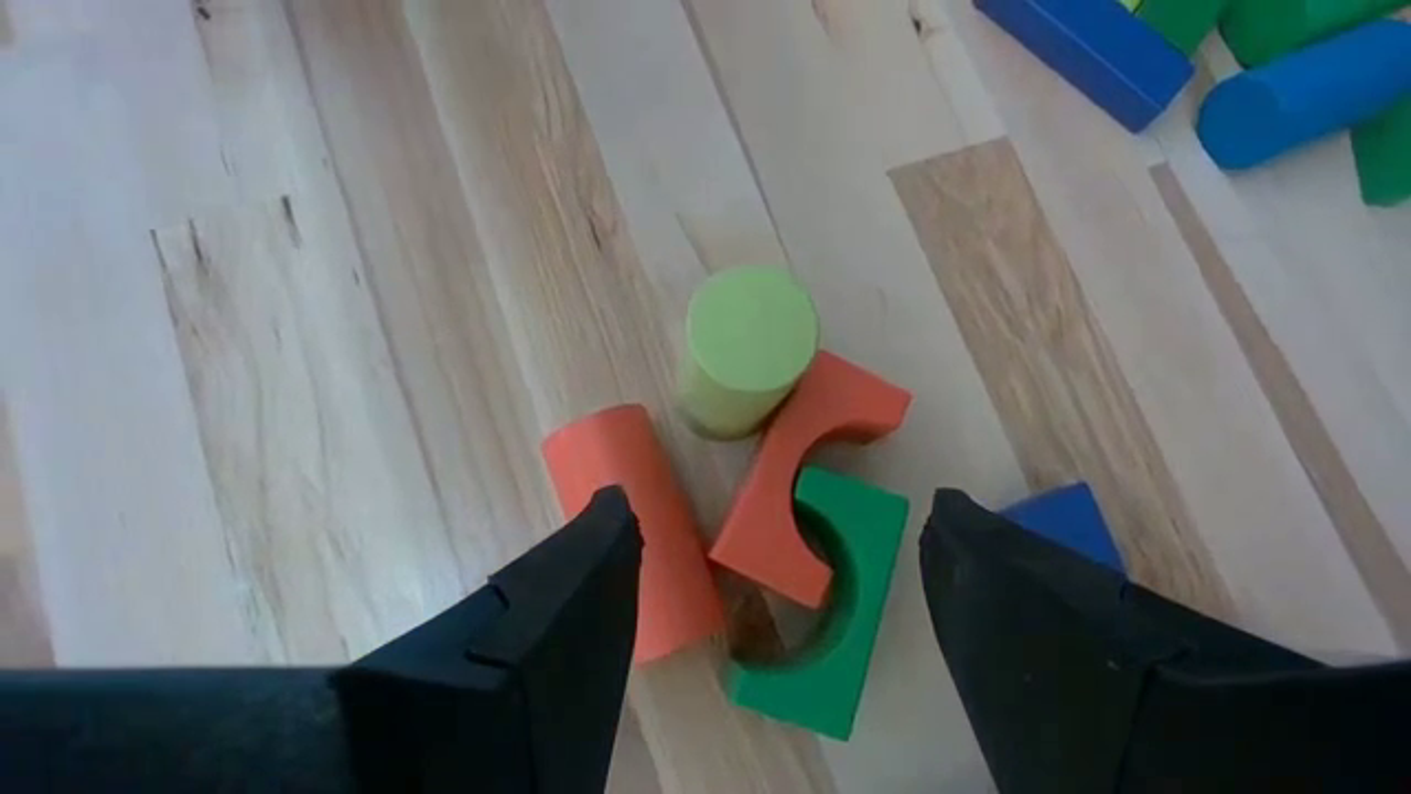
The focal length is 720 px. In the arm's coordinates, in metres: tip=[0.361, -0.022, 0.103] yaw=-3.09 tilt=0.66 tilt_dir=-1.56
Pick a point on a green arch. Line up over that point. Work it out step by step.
Green arch: pixel (838, 607)
Where the gripper would land: (747, 565)
Offset right in the image: about 0.024 m
Offset up in the image: about -0.009 m
Image right, in the arm's axes = (cos(yaw), sin(yaw)) = (cos(-3.09), sin(-3.09)) = (-0.999, -0.052)
Image up, in the arm's axes = (-sin(yaw), cos(yaw)) = (0.052, -0.999)
Move = offset right * image right + offset up * image up = 0.024 * (-0.999, -0.052) + (-0.009) * (0.052, -0.999) = (-0.024, 0.008) m
New position = tip + move = (0.361, -0.022) + (-0.024, 0.008) = (0.337, -0.014) m
Distance to move = sqrt((-0.024)^2 + 0.008^2) = 0.025 m
Lined up already (within 0.02 m)? 0.025 >= 0.02, so no
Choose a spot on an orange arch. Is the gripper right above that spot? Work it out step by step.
Orange arch: pixel (792, 459)
Where the gripper would land: (747, 565)
Offset right in the image: about 0.011 m
Offset up in the image: about 0.026 m
Image right, in the arm's axes = (cos(yaw), sin(yaw)) = (cos(-3.09), sin(-3.09)) = (-0.999, -0.052)
Image up, in the arm's axes = (-sin(yaw), cos(yaw)) = (0.052, -0.999)
Move = offset right * image right + offset up * image up = 0.011 * (-0.999, -0.052) + 0.026 * (0.052, -0.999) = (-0.010, -0.027) m
New position = tip + move = (0.361, -0.022) + (-0.010, -0.027) = (0.351, -0.049) m
Distance to move = sqrt((-0.010)^2 + (-0.027)^2) = 0.029 m
Lined up (within 0.02 m)? 0.029 >= 0.02, so no
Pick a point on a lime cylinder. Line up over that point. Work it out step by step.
Lime cylinder: pixel (739, 349)
Where the gripper would land: (747, 565)
Offset right in the image: about -0.003 m
Offset up in the image: about 0.043 m
Image right, in the arm's axes = (cos(yaw), sin(yaw)) = (cos(-3.09), sin(-3.09)) = (-0.999, -0.052)
Image up, in the arm's axes = (-sin(yaw), cos(yaw)) = (0.052, -0.999)
Move = offset right * image right + offset up * image up = -0.003 * (-0.999, -0.052) + 0.043 * (0.052, -0.999) = (0.005, -0.043) m
New position = tip + move = (0.361, -0.022) + (0.005, -0.043) = (0.366, -0.065) m
Distance to move = sqrt(0.005^2 + (-0.043)^2) = 0.043 m
Lined up already (within 0.02 m)? 0.043 >= 0.02, so no
